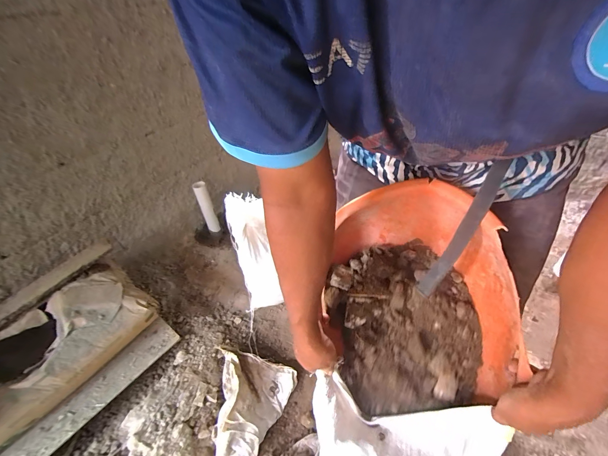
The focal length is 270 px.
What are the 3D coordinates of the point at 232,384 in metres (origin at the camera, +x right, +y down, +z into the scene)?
(-0.213, 0.465, 0.804)

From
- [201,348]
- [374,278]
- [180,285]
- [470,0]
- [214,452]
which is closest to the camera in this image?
[470,0]

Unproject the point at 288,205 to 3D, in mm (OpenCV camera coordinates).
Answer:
(-19, -26, 318)

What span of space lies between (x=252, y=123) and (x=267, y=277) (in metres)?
0.852

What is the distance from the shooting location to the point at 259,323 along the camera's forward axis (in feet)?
3.419

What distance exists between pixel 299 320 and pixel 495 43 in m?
0.373

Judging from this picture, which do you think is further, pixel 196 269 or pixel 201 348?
pixel 196 269

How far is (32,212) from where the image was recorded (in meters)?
0.888

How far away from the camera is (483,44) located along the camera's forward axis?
6.22 inches

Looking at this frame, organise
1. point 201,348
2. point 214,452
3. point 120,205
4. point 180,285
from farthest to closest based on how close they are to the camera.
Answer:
point 180,285 → point 120,205 → point 201,348 → point 214,452

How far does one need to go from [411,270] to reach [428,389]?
21.7cm

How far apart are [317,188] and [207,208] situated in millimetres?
1108

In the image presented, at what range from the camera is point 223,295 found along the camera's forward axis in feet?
3.848

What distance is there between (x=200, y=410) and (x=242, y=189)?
1044mm

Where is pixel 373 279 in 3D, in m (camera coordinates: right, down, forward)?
(0.139, 0.102, 0.541)

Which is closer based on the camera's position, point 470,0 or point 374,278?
point 470,0

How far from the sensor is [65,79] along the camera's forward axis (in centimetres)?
78.4

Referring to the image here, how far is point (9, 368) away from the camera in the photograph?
0.745 meters

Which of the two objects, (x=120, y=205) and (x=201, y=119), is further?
(x=201, y=119)

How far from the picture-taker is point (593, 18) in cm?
13.8

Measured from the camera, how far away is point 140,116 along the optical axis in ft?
3.337

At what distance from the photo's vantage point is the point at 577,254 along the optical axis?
0.823 feet

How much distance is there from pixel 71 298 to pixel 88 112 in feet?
1.978
